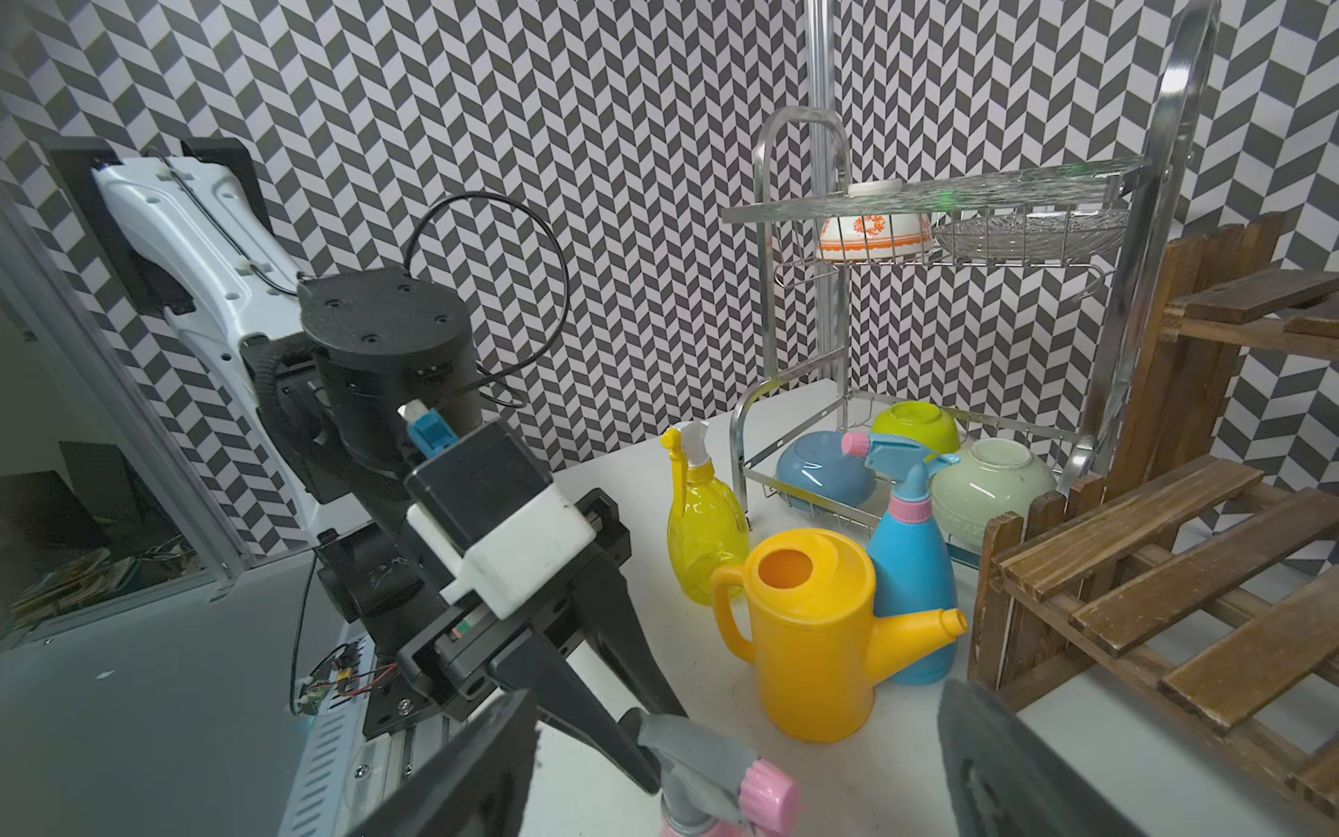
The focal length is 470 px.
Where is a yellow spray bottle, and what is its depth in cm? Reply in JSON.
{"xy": [704, 536], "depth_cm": 44.9}
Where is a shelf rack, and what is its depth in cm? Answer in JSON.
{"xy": [1144, 522], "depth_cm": 29.4}
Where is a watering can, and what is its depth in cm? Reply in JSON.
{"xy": [812, 638], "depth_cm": 30.8}
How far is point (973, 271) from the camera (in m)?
0.644
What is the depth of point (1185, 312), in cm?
26.7
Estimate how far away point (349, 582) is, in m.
0.380
